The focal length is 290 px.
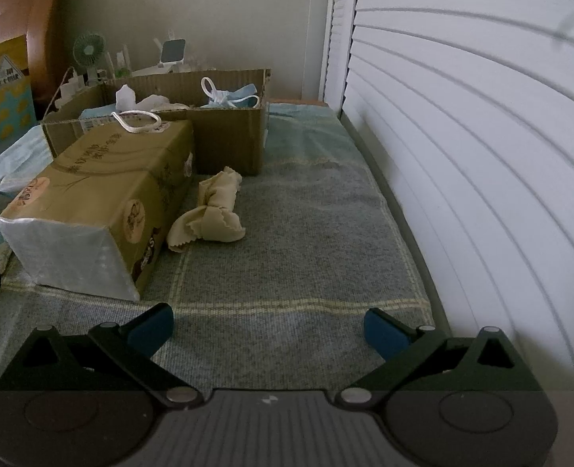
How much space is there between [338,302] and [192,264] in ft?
0.29

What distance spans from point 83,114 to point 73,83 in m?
0.64

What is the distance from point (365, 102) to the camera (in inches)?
13.63

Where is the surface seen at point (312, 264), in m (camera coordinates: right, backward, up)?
(0.015, -0.181, -0.019)

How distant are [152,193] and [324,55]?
83.6cm

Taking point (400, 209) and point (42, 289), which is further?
point (400, 209)

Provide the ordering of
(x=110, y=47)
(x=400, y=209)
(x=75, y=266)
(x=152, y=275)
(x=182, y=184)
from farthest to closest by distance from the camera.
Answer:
(x=110, y=47), (x=400, y=209), (x=182, y=184), (x=152, y=275), (x=75, y=266)

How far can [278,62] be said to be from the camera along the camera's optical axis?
830 mm

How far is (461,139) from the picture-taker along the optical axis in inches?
6.18

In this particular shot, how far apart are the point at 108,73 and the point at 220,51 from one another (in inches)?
14.25

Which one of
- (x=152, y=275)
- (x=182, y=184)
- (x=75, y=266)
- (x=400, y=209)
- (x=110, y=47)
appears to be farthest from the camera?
(x=110, y=47)

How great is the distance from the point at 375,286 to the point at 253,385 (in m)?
0.09

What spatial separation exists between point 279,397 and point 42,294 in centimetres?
18.2

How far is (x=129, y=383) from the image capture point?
5.6 cm

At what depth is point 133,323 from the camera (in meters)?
0.09

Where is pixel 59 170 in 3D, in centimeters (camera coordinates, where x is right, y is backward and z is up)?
(-14.4, -14.5, 4.2)

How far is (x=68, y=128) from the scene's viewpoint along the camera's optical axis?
20.6 centimetres

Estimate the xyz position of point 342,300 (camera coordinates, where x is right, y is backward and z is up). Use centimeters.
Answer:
(3.2, -16.4, -3.8)

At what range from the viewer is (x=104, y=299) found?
14.9 cm

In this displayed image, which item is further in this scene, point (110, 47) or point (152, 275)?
point (110, 47)

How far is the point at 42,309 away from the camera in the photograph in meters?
0.14

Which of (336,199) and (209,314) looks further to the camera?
(336,199)

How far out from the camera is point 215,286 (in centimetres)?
16.4
